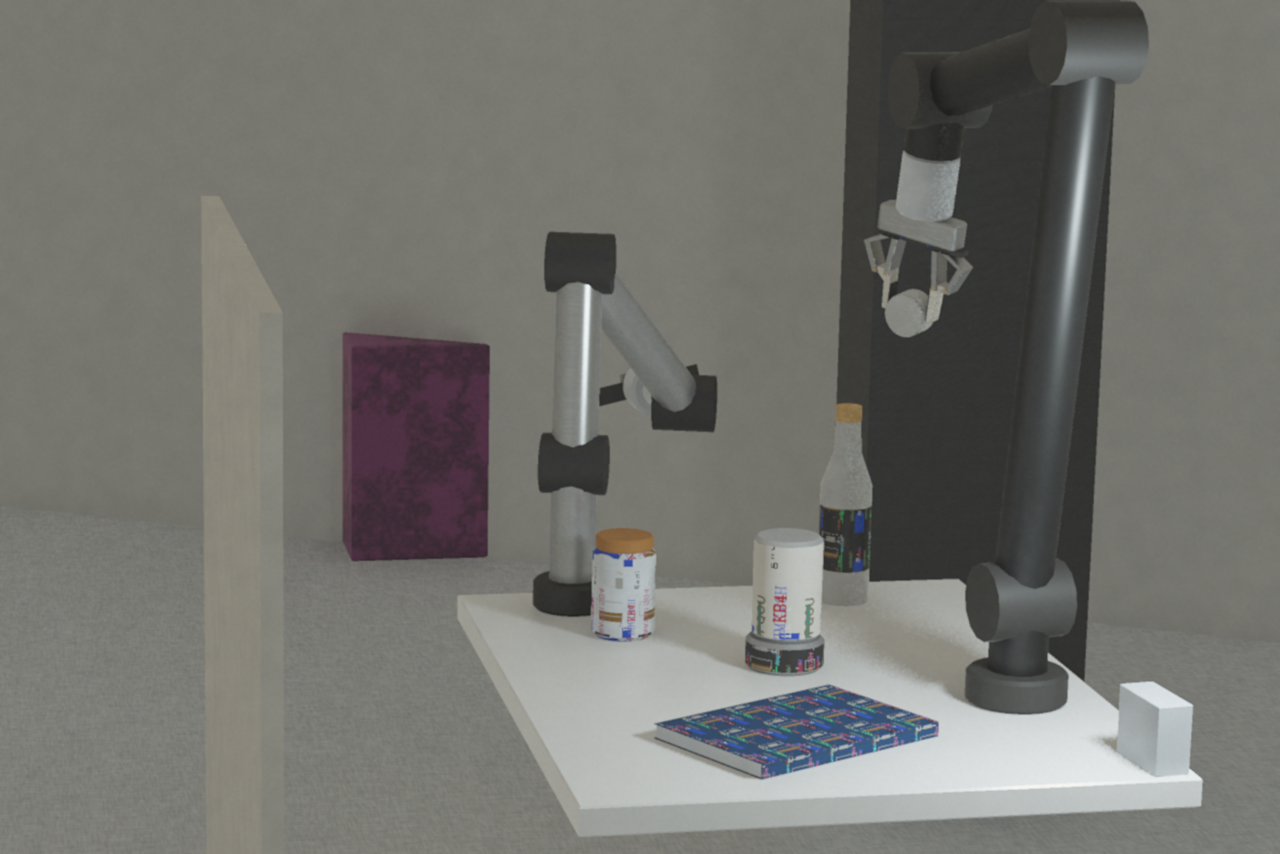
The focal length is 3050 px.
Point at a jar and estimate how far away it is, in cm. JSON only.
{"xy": [623, 585], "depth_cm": 334.9}
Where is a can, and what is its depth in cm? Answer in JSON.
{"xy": [787, 585], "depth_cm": 323.0}
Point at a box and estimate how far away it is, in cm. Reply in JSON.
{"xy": [1154, 729], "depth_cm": 293.1}
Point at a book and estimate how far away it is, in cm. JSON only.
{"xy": [796, 731], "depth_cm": 300.2}
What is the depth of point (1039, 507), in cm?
308.7
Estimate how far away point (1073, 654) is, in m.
4.72
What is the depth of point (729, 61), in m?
5.88
